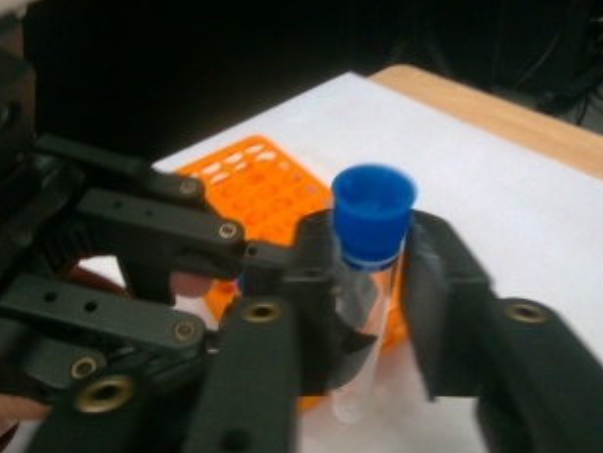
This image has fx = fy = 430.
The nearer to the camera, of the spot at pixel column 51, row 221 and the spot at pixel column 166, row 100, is the spot at pixel column 51, row 221.
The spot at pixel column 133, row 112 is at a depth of 1.050 metres.
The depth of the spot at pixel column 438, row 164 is 0.414 metres.
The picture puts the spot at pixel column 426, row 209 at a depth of 0.375 metres.
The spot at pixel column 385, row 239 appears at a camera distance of 0.071 metres.
